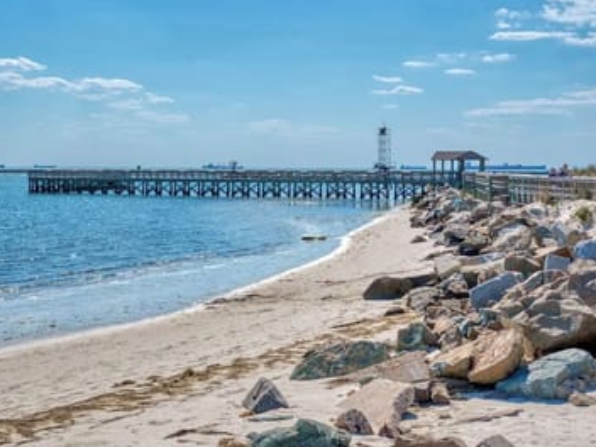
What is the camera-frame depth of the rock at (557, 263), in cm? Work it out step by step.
Edge pixels: (543, 261), (571, 262)
Real span across the view ~ 34.1 cm
Span in pixels = sqrt((571 - 543)**2 + (262 - 261)**2) = 28 px
Focal length ~ 840 px
Distance from the camera = focal length * real span / span in pixels = 840 * 34.1 / 28 = 1023.0 cm
